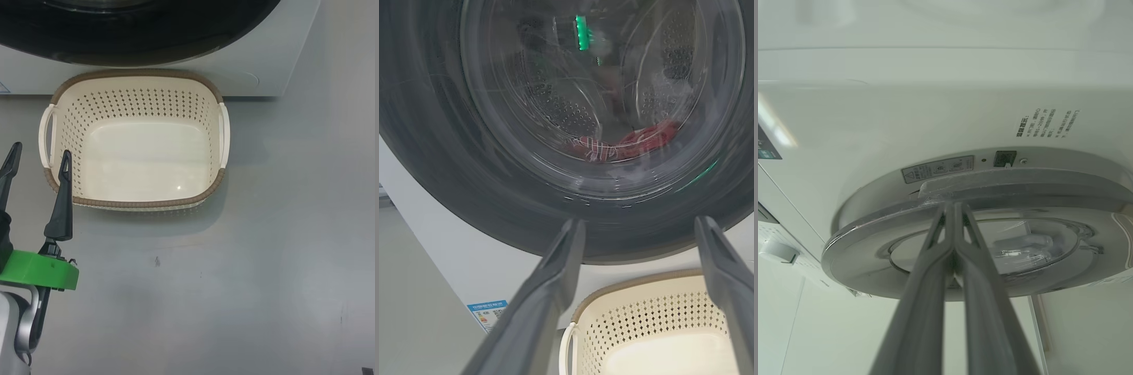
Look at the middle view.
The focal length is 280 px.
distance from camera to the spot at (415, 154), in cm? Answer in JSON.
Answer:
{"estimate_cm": 30.8}
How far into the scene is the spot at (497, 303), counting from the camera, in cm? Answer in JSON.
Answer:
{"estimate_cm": 47.1}
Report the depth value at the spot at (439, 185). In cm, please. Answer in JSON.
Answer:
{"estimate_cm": 32.8}
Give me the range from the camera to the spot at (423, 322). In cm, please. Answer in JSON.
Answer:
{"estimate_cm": 63.3}
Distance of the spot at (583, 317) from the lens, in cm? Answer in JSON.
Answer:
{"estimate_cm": 42.4}
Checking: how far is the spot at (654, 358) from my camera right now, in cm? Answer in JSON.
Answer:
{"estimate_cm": 45.0}
